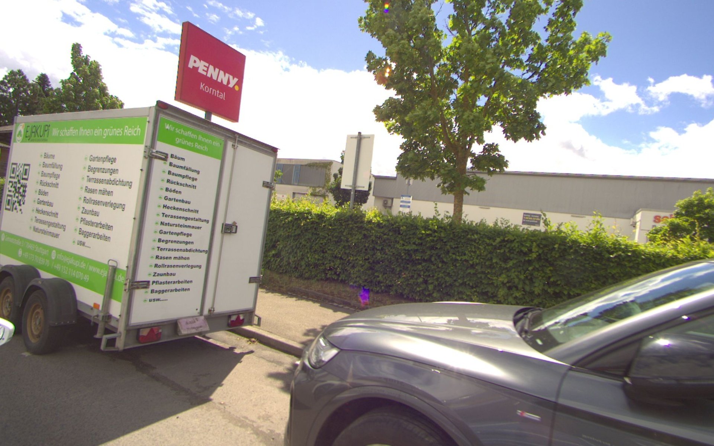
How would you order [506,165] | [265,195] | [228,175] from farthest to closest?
[506,165] > [265,195] > [228,175]

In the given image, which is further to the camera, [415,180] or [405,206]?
[405,206]

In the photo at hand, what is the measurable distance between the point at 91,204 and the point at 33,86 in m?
95.6

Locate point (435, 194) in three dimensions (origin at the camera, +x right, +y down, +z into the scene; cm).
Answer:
(903, -441, 4320)

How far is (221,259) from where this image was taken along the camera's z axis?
3.80 m

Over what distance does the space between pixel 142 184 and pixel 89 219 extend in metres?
0.90

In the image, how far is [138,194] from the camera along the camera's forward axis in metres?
3.05

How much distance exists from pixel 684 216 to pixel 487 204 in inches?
878

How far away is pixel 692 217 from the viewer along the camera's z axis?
18.6m

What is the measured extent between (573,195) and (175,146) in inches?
1568

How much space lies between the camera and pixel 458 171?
22.1 feet

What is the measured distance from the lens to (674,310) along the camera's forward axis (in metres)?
1.28

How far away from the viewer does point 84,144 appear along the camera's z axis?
11.8ft

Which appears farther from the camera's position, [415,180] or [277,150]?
[415,180]

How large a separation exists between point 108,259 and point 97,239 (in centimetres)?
23

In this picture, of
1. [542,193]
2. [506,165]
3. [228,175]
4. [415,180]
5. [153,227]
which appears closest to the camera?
[153,227]

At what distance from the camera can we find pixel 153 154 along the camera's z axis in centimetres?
310

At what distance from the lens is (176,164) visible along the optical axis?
10.9ft

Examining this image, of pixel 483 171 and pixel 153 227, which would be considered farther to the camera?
pixel 483 171

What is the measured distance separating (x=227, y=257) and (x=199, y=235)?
0.40 m

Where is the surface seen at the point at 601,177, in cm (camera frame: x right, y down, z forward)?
(2290, -502, 3465)

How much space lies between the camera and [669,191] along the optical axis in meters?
32.2

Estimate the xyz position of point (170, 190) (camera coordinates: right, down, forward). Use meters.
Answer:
(-1.68, -0.36, 3.26)
